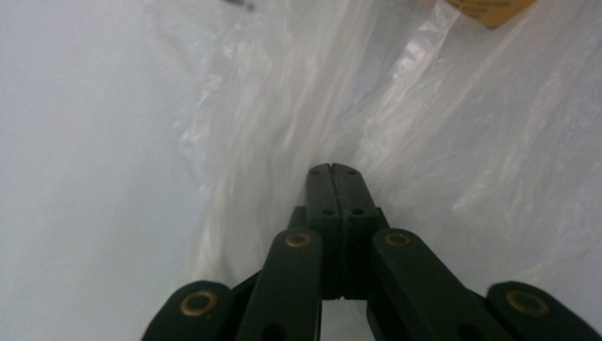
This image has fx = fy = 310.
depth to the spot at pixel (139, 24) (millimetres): 139
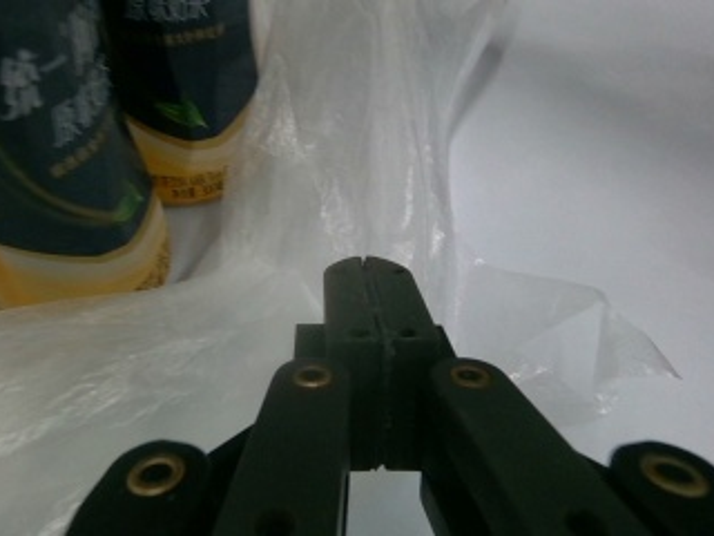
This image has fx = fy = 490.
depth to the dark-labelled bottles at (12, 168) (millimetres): 81
